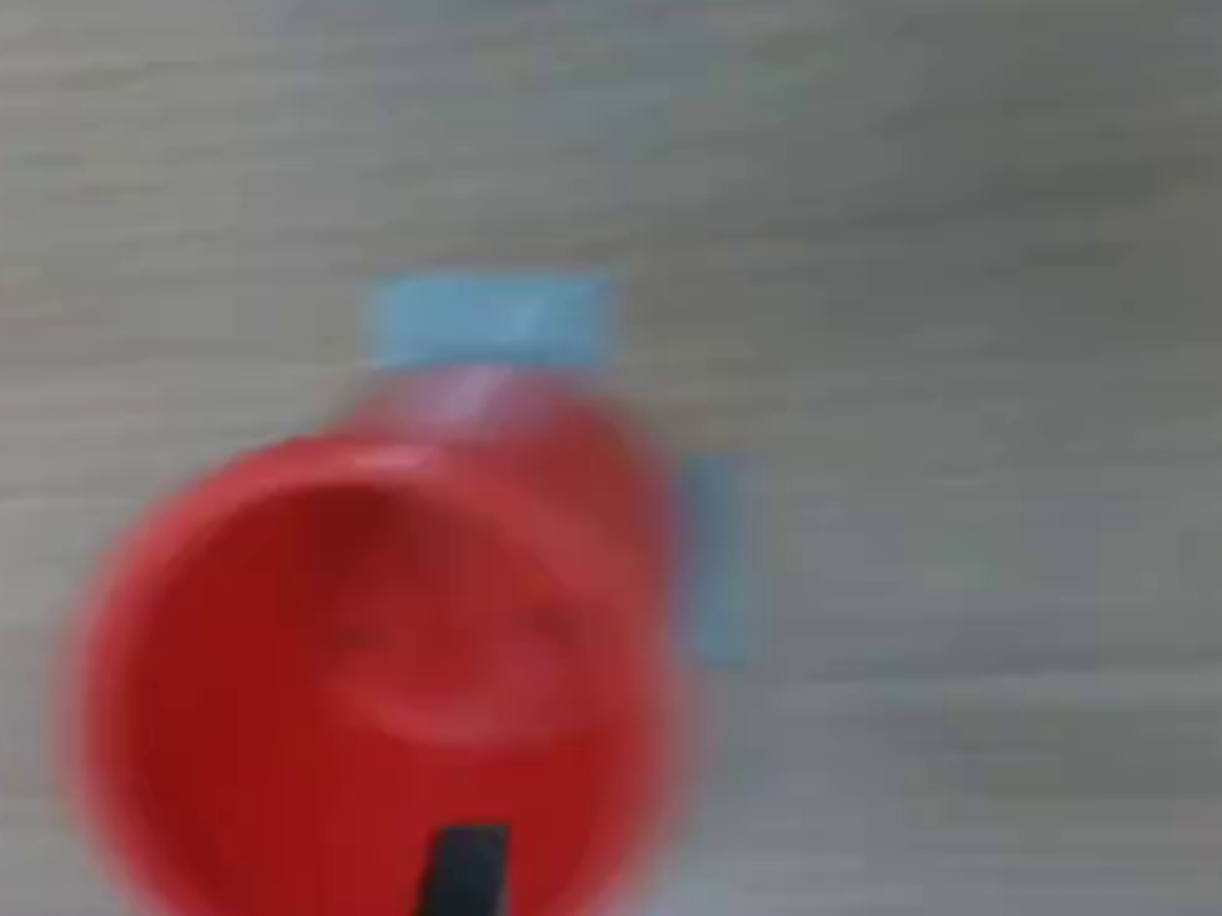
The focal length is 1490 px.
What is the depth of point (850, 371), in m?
0.275
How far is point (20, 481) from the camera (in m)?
0.307
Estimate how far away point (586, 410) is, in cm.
27.7
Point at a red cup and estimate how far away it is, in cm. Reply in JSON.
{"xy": [388, 635], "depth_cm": 30.1}
